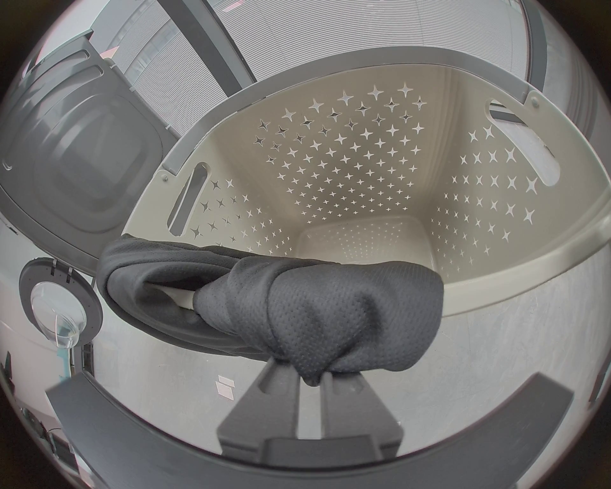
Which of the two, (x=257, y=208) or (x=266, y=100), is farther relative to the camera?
(x=257, y=208)

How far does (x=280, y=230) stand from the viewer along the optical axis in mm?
367

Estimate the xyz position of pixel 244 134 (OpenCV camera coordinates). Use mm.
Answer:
(-93, -166, 213)

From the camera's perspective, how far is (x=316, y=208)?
38.4cm

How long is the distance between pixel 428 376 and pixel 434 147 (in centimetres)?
41.4

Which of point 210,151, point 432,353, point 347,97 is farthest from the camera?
point 432,353

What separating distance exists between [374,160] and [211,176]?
0.259 metres

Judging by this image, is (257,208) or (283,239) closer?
(257,208)

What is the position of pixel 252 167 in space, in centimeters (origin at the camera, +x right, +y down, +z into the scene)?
(-9.1, -13.1, 26.0)

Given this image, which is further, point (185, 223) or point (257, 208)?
point (257, 208)

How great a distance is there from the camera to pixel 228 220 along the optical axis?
0.235 meters

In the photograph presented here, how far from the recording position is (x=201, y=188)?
19.1 centimetres

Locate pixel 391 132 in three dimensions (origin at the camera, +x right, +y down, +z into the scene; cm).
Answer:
(12.7, -16.6, 19.9)

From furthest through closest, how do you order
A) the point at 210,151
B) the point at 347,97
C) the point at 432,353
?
the point at 432,353
the point at 210,151
the point at 347,97

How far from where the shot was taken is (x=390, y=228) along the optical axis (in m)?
0.376

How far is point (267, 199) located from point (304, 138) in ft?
0.450

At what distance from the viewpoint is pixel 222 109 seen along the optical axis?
0.175m

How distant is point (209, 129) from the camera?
185 mm

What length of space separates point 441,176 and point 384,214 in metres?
0.171

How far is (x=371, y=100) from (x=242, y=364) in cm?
59.5

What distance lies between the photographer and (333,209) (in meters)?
0.385

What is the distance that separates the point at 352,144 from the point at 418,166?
12.8cm

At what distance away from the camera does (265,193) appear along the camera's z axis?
307 mm
